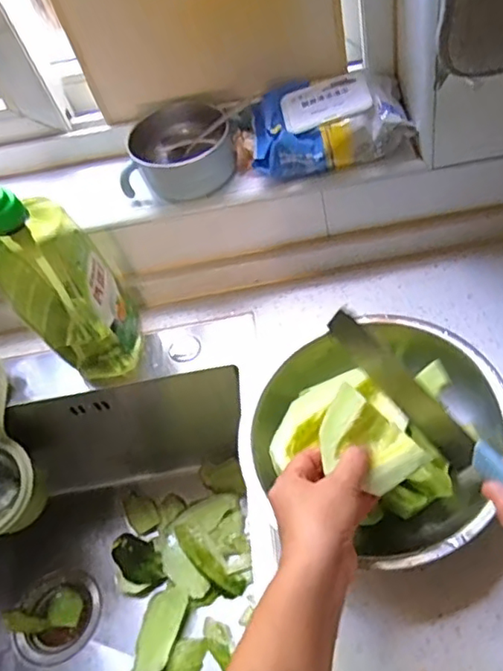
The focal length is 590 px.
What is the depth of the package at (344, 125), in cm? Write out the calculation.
Endpoints: (253, 159), (416, 126)
Actual size ≈ 18.6 cm
Apparent size = √((416 - 253)² + (159 - 126)²) = 166 px
Distance = focal length · actual size / apparent size = 590 · 18.6 / 166 = 66.1 cm
